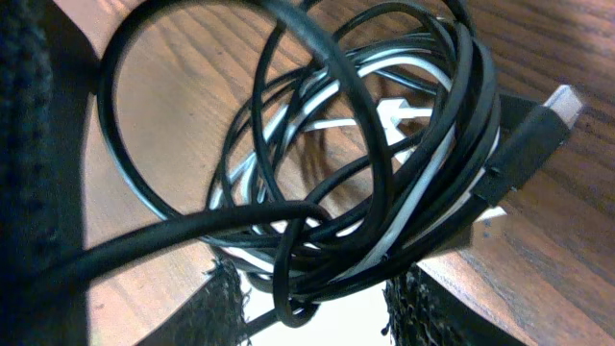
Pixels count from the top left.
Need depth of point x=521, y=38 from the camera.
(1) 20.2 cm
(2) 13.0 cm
(2) 13.0 cm
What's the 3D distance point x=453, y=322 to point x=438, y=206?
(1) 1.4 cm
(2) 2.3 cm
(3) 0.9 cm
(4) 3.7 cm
(4) 3.7 cm
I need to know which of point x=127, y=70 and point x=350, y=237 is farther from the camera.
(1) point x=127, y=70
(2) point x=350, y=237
(1) point x=127, y=70
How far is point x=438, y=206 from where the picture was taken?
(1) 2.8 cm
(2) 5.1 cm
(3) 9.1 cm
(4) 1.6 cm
(3) 9.1 cm
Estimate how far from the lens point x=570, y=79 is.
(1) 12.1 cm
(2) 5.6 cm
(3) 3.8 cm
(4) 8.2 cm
(1) 12.1 cm
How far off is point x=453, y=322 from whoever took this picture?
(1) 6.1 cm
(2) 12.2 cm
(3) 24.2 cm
(1) 6.1 cm
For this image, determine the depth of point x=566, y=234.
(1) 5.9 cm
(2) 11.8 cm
(2) 11.8 cm
